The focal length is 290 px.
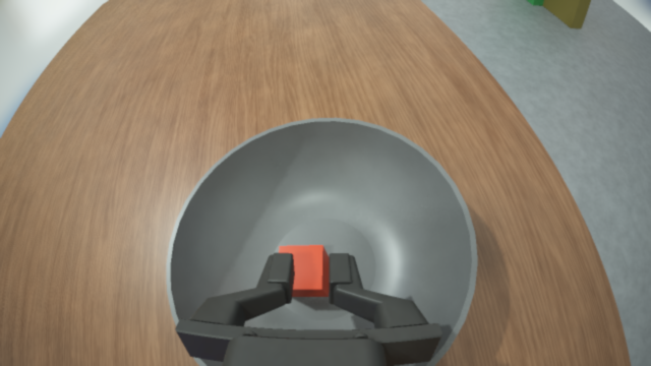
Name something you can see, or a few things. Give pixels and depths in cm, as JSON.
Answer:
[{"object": "bowl", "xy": [336, 208], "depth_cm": 19.5}, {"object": "block", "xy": [309, 269], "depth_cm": 15.1}]

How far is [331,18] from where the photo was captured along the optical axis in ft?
1.129

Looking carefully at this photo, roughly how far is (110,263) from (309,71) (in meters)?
0.268

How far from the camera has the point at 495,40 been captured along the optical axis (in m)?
1.613

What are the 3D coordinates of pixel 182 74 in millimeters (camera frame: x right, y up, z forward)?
(-187, 142, 333)

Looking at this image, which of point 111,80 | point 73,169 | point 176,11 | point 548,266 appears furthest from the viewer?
point 176,11

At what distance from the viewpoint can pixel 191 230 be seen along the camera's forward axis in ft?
0.538

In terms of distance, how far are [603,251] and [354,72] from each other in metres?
1.350

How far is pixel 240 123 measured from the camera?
26.1cm

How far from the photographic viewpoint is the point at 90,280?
197 millimetres

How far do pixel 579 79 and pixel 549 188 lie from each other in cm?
202.7

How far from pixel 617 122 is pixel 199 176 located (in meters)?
2.135

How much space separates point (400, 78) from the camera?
260 millimetres

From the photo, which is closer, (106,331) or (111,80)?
(106,331)

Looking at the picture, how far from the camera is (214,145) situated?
0.825 feet

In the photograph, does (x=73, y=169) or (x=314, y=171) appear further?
(x=73, y=169)

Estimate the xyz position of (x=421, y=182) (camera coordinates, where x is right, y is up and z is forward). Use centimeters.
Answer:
(5.6, 0.0, 16.3)

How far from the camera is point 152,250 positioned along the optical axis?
20.4cm
